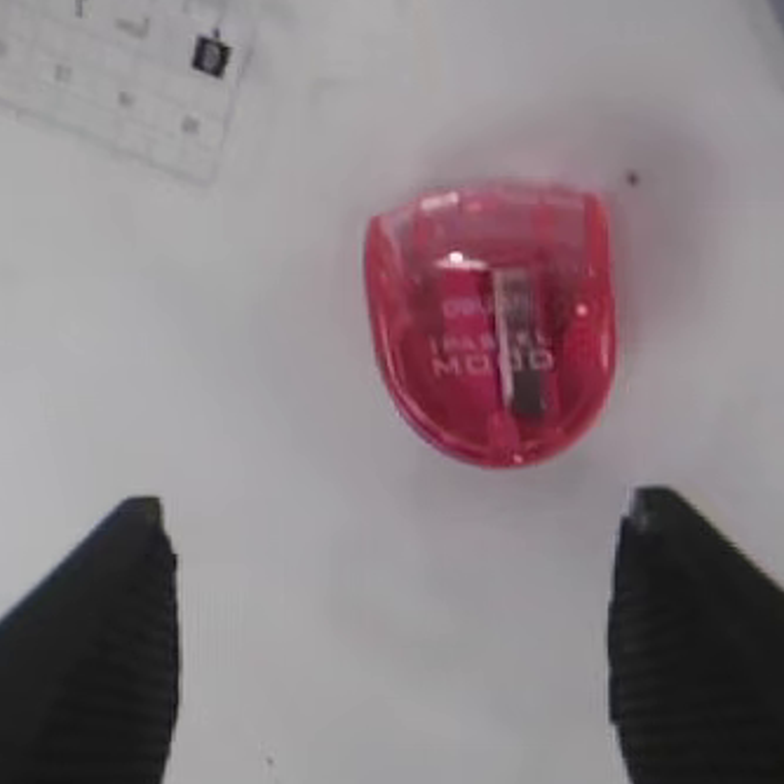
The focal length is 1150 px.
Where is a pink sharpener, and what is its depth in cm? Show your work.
Pixel: (494, 322)
Edge pixels: (482, 186), (503, 467)
Apparent size = √((503 − 482)² + (467 − 186)²) = 282 px
Real size ≈ 4.3 cm
Distance = focal length × real size / apparent size = 1150 × 4.3 / 282 = 17.5 cm
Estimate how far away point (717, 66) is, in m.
0.17
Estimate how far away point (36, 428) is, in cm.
20.6
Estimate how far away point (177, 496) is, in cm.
20.7
